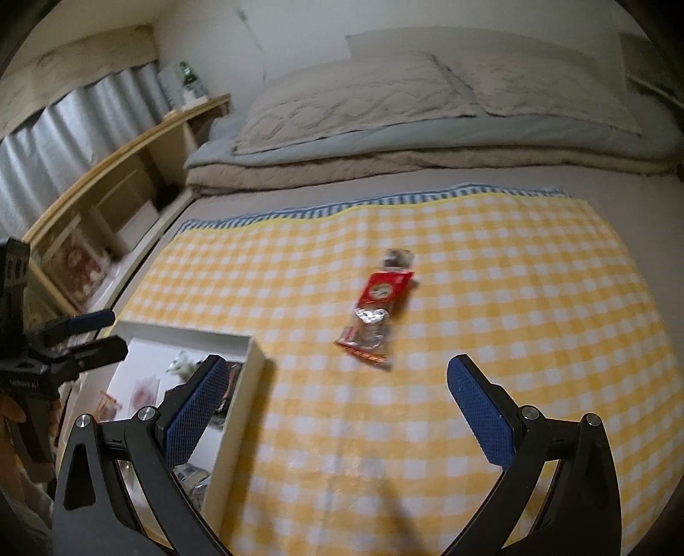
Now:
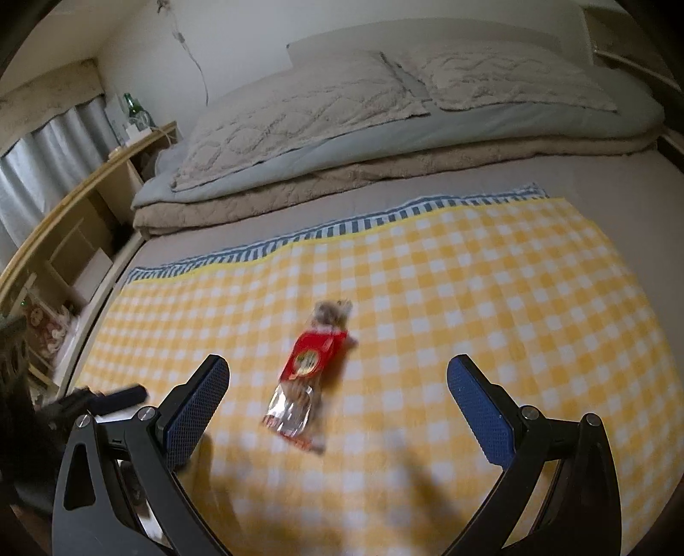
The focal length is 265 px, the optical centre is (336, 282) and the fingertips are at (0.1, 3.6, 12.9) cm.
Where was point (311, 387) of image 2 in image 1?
[386, 311]
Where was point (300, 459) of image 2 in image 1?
[370, 376]
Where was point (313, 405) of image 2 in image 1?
[383, 329]
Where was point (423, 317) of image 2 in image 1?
[471, 269]
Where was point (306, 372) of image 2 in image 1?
[382, 297]
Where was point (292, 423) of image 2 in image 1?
[367, 341]
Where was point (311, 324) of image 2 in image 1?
[382, 266]
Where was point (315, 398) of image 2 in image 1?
[386, 322]
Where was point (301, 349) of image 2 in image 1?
[375, 282]
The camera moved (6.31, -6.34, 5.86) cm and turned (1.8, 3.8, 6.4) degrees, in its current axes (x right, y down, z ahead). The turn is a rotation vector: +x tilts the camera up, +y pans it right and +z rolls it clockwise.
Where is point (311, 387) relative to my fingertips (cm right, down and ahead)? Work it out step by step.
In image 1: (386, 311)
Lens distortion: too large to triangulate
Depth ≈ 24.3 cm
Right of the camera ≈ -2.4 cm
Down from the camera ≈ 10.3 cm
From the fingertips = (right, down, depth) - fingertips = (-2.4, 10.3, 24.3) - (0.1, 3.6, 12.9) = (-2.5, 6.7, 11.4) cm
Between the fingers? no
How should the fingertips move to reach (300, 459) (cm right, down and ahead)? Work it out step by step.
In image 1: (370, 376)
Lens distortion: too large to triangulate
Depth ≈ 20.8 cm
Right of the camera ≈ -3.4 cm
Down from the camera ≈ 16.7 cm
From the fingertips = (right, down, depth) - fingertips = (-3.4, 16.7, 20.8) - (0.1, 3.6, 12.9) = (-3.5, 13.1, 7.9) cm
Between the fingers? no
